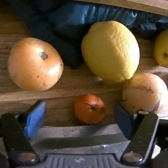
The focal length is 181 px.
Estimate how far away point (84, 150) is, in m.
0.16
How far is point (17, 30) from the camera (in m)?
0.18
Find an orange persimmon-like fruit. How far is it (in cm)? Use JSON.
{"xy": [34, 64], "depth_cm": 13.9}
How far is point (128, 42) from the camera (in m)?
0.16
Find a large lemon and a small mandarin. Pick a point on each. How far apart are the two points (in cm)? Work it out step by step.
Large lemon: pixel (110, 51), depth ≈ 15.7 cm
Small mandarin: pixel (89, 109), depth ≈ 15.6 cm
Offset across the image ≈ 5.4 cm
Depth offset = 15.7 − 15.6 = 0.1 cm
Distance = √(offset across the image² + depth offset²) = √(5.4² + 0.1²) = 5.4 cm
